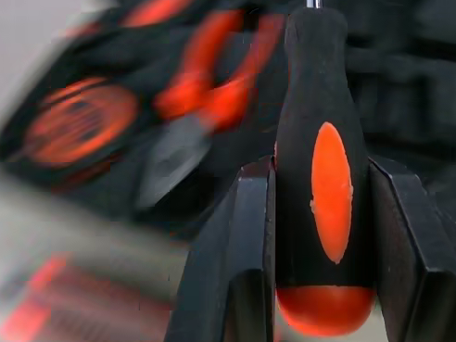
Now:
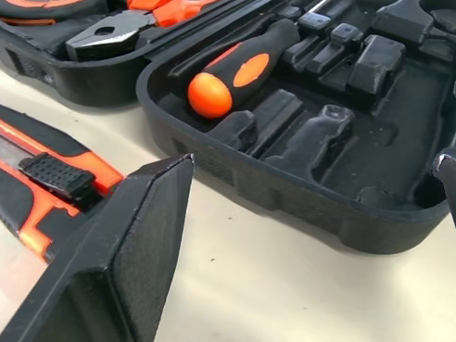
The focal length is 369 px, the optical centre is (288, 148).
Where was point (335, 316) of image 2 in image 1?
out of view
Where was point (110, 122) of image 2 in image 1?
hidden
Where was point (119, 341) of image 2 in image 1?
on the gripper
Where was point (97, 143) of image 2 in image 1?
hidden
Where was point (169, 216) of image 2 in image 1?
on the gripper
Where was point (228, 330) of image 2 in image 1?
out of view
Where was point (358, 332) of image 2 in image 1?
out of view
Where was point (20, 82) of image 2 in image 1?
hidden
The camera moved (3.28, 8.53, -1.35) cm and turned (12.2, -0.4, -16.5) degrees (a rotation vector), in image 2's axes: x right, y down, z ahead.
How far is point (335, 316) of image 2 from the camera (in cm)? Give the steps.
Match in image 1: out of view, so can't triangulate
Depth ≈ 12.0 cm
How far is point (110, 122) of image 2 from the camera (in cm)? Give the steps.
Match in image 1: hidden, so can't triangulate
Depth ≈ 17.4 cm
